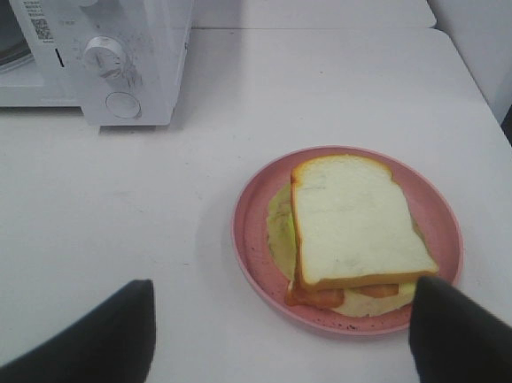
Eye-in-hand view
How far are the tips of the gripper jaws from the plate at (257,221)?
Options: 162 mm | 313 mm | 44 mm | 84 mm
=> 313 mm
